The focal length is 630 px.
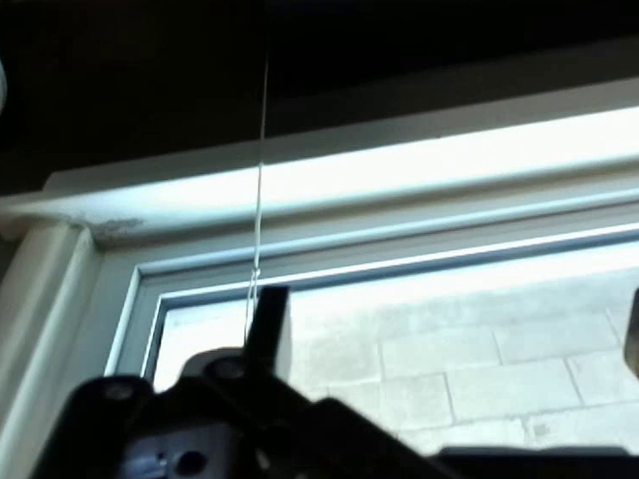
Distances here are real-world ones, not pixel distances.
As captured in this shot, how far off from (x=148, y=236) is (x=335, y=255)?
0.174 meters

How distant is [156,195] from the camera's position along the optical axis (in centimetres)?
54.1

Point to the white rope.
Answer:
[257, 229]

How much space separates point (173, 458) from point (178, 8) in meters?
0.984

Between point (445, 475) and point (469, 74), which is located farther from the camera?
point (469, 74)

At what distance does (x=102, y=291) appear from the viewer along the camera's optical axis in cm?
53.1

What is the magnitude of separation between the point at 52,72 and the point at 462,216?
0.636 meters

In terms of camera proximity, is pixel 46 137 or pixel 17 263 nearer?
pixel 17 263

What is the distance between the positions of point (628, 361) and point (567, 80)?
49.8 centimetres

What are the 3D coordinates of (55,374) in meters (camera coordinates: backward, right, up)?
(-0.465, -0.193, -0.099)

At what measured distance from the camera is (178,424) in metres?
0.110

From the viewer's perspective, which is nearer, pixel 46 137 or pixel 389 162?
pixel 389 162

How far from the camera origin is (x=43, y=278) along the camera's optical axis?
514 millimetres

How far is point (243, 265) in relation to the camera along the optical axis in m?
0.544

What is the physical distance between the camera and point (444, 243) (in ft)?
1.683

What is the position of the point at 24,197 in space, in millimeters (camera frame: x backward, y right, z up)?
(-561, -260, 37)

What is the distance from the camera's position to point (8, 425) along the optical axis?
419 mm

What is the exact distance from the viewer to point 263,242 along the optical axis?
53.8 centimetres
